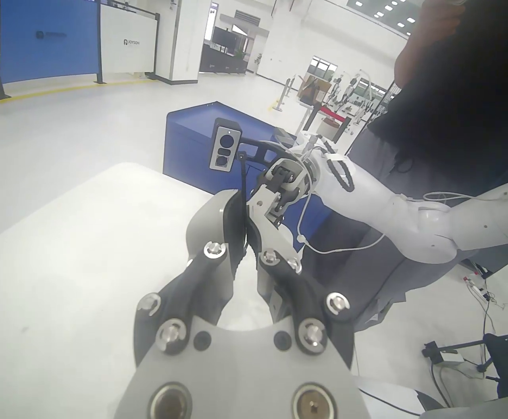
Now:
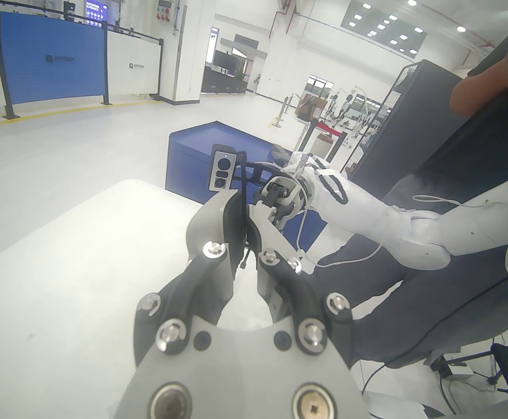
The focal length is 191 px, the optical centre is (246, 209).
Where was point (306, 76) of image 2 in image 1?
[309, 57]
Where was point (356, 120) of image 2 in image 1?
[358, 105]
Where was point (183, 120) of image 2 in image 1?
[180, 101]
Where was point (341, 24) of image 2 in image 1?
[348, 3]
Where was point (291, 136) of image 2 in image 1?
[292, 120]
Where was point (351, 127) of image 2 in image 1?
[354, 112]
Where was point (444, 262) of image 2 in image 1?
[450, 255]
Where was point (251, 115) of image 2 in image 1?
[251, 98]
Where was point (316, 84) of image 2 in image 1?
[319, 66]
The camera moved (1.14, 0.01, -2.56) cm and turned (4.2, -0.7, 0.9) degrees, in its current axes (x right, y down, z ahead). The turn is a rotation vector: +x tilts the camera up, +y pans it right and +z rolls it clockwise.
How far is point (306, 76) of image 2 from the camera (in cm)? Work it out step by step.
Same point in image 1: (309, 57)
Lens distortion: too large to triangulate
Depth ≈ 558.5 cm
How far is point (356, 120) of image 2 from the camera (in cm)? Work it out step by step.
Same point in image 1: (358, 105)
Lens distortion: small
With the camera's turn undone = (358, 105) rotated by (-4.2, 0.7, -0.9) degrees = (356, 120)
Parallax in x = 356 - 356 = 0 px, too small to triangulate
Depth ≈ 499.5 cm
